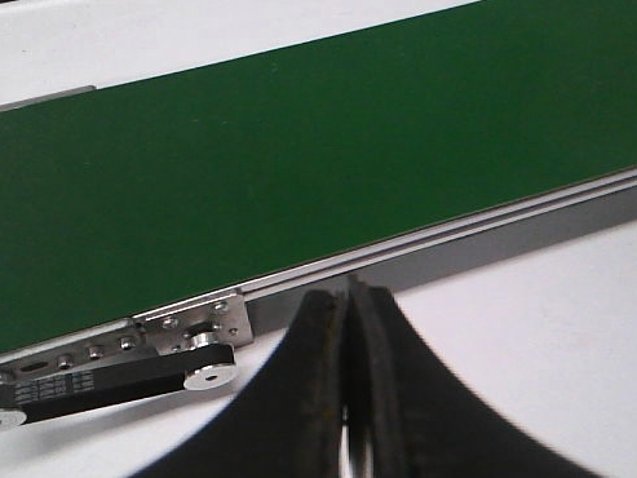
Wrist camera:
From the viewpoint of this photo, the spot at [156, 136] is 362 mm away.
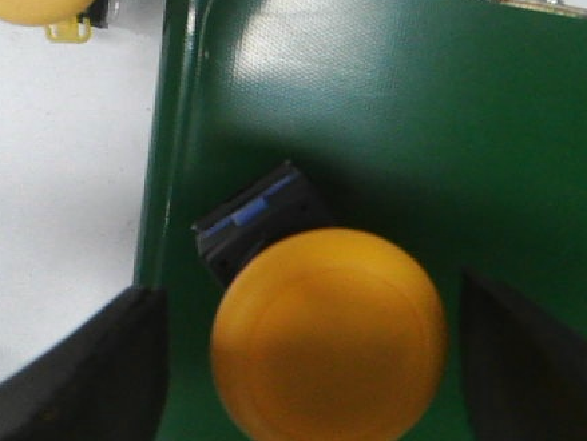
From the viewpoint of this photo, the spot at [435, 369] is 124 mm away.
